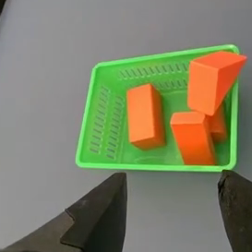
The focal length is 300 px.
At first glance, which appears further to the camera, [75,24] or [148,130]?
[75,24]

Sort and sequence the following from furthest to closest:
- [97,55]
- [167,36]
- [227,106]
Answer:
[97,55], [167,36], [227,106]

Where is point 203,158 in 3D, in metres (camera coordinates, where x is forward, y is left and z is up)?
(0.269, -0.071, -0.030)

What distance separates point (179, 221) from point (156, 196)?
3.6 cm

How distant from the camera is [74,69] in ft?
1.407

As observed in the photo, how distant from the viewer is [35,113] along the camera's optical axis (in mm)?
435

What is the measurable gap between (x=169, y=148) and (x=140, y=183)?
49mm

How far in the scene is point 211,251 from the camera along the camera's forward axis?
0.864 ft

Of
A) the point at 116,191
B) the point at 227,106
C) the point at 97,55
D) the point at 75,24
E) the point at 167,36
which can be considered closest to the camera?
the point at 116,191

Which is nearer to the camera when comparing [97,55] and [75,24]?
[97,55]

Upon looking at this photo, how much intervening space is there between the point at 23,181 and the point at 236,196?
35.9 centimetres

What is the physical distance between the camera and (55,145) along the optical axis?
0.398 metres

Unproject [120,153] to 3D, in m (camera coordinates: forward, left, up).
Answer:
(0.334, 0.005, -0.031)

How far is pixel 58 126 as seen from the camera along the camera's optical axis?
406 mm

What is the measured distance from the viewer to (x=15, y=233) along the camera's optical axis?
379mm

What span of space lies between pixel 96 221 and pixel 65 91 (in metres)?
0.370

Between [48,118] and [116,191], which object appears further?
[48,118]

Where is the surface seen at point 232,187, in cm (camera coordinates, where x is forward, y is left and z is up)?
(9.4, -3.5, -2.0)

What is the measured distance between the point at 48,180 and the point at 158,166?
0.183 metres

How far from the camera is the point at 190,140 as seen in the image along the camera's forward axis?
0.260 metres

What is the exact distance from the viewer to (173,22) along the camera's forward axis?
374mm

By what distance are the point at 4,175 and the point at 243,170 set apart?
0.316 m

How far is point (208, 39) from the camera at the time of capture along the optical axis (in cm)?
34.1
